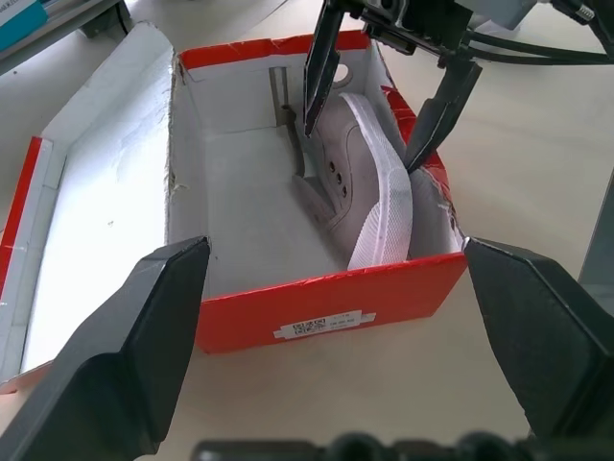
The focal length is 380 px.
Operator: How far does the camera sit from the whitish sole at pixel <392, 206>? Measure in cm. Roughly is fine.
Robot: Approximately 20cm
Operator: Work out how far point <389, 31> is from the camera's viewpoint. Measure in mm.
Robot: Approximately 189mm
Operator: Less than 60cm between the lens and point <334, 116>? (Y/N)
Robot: Y
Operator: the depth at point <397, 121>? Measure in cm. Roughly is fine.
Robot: Approximately 23cm
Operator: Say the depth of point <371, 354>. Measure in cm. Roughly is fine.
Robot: Approximately 22cm
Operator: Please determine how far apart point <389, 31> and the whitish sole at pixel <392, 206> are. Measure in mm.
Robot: Approximately 89mm
